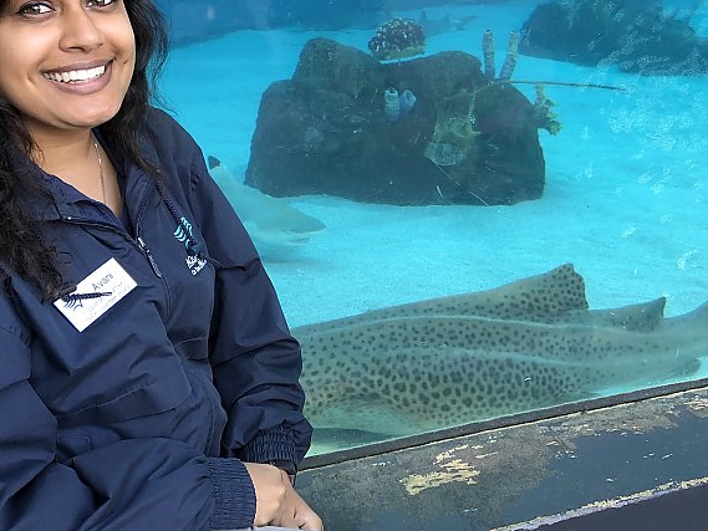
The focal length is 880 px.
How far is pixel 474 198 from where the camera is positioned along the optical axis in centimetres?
298

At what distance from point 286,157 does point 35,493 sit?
1.75 metres

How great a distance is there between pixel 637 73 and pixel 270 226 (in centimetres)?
140

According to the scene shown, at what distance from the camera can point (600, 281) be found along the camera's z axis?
3209mm

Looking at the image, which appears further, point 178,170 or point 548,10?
point 548,10

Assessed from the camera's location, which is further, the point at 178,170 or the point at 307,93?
the point at 307,93

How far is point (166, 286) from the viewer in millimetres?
1430

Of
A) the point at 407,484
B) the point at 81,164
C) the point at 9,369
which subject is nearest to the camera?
the point at 9,369

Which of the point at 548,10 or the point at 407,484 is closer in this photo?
the point at 407,484

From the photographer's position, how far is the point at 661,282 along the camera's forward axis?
3.32 meters

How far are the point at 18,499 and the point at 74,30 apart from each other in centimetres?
68

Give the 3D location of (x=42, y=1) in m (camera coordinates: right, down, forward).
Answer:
(-0.47, -0.40, 1.33)

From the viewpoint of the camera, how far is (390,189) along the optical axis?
9.56ft

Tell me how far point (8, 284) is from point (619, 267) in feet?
8.27

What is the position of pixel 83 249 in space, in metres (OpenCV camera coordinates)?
(-0.40, -0.03, 1.32)

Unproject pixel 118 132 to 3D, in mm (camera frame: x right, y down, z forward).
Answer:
(-420, -238, 1569)

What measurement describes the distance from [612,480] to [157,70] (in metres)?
1.40

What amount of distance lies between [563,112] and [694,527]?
1460 mm

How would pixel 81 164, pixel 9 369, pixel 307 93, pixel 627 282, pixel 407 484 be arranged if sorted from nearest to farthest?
pixel 9 369 → pixel 81 164 → pixel 407 484 → pixel 307 93 → pixel 627 282

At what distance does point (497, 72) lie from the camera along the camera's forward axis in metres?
2.86

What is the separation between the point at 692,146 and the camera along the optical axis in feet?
10.6

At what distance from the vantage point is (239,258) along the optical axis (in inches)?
66.4

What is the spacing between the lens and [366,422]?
2.80m
